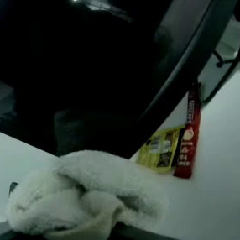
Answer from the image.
The camera's distance to point column 23, row 148 comes out to 46.3 centimeters.
The camera's distance to point column 38, row 156 comes out to 49.3 centimeters.
The camera's distance to point column 8, row 176 comes out to 49.2 centimeters.
The camera's distance to point column 165, row 165 comes out to 19.9 centimeters.
The camera's distance to point column 23, row 162 comes out to 48.3 centimeters.
The camera's distance to point column 169, row 138 comes out to 22.3 centimeters.
Point column 0, row 179 is at a depth of 48.6 centimeters.
Between point column 38, row 156 and point column 0, row 179, the distance is 39.1 centimeters.
